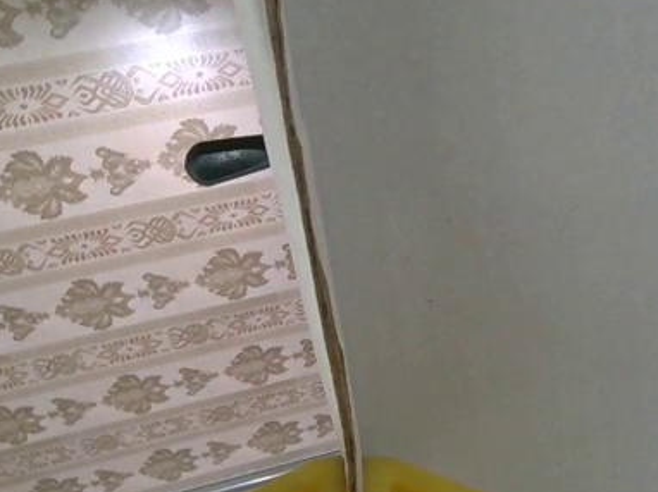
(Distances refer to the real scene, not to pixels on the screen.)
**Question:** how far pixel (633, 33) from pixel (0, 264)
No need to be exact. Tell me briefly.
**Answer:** Somewhere around 24 in.

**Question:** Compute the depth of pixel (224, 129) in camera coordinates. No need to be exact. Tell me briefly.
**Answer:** Around 22 in.

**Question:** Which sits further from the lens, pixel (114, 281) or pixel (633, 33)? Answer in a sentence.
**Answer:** Pixel (114, 281) is deeper.

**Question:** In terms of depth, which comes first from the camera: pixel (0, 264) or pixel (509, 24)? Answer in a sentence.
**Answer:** Pixel (509, 24) is closer to the camera.

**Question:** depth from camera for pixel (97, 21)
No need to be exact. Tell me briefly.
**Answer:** Somewhere near 19 in.

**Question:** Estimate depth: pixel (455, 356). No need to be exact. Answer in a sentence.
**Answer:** Pixel (455, 356) sits about 4 in away.

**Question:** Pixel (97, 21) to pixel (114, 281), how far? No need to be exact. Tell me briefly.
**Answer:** 10 in

